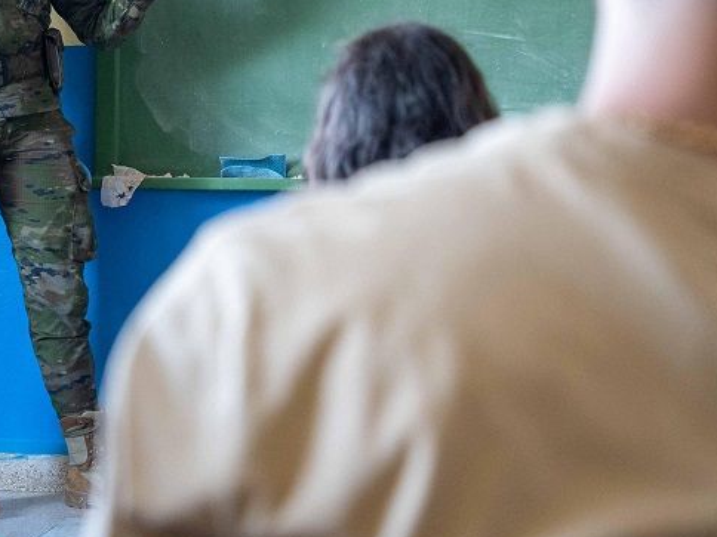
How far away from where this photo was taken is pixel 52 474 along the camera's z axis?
172 inches

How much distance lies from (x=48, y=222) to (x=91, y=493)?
0.71 m

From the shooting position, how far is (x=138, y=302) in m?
4.47

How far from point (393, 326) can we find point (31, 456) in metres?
3.83

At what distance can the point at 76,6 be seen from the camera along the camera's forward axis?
4126mm

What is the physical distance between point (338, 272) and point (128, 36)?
3.61 m

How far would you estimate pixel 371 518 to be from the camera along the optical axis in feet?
2.28

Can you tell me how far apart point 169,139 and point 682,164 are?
3744 millimetres

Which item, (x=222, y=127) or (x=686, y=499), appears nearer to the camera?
(x=686, y=499)

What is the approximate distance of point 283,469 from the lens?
70 cm

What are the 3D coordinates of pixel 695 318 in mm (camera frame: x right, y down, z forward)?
(141, 21, 688)

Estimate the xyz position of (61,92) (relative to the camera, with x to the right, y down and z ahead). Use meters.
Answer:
(-0.83, -0.49, 4.35)

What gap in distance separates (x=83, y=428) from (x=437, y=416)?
3.53 metres

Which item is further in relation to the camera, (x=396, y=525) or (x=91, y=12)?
(x=91, y=12)

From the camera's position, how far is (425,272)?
693 mm

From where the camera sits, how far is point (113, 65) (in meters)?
4.37

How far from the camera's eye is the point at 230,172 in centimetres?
439

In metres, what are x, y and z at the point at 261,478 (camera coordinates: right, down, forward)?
(-0.04, 0.09, 0.70)

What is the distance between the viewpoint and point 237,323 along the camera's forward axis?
70 cm

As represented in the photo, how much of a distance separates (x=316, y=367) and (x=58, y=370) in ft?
11.4

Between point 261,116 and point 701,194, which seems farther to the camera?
point 261,116
